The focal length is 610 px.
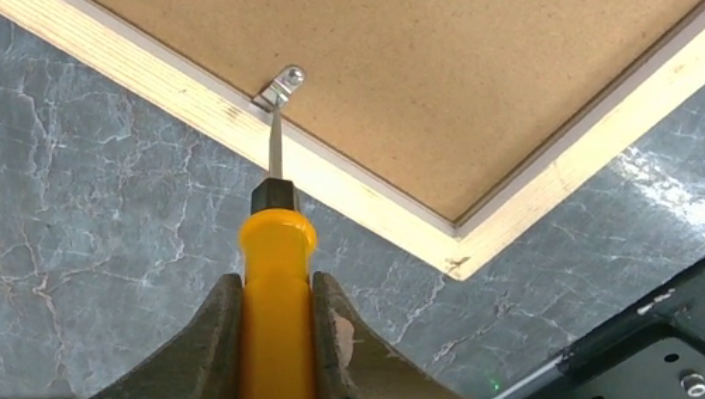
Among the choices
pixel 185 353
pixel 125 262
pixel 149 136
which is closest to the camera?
pixel 185 353

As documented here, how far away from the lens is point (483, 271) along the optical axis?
0.267 m

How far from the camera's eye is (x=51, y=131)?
221mm

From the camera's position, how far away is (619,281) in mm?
271

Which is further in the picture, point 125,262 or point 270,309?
point 125,262

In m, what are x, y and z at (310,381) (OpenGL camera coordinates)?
(-0.007, -0.031, -0.103)

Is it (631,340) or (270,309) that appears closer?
(270,309)

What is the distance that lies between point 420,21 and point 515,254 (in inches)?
4.56

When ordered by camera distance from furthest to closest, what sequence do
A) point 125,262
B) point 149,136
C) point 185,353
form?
point 125,262, point 149,136, point 185,353

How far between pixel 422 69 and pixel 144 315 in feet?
0.580

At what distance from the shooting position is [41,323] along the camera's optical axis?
285mm

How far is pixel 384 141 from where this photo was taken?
215 millimetres

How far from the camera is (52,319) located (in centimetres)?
28.3

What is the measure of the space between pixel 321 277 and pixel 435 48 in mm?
93

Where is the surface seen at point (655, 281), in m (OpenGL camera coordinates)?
(0.127, -0.035, -0.272)

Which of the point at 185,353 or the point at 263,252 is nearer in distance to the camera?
the point at 185,353

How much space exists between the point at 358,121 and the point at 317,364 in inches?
4.86

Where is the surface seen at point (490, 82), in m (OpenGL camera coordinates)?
(0.044, 0.038, -0.202)

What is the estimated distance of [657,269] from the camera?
0.268 m

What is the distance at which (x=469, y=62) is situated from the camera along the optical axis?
0.649ft

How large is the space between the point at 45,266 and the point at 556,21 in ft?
0.748

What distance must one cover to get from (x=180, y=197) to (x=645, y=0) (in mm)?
173

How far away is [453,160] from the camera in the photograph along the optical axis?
221 millimetres
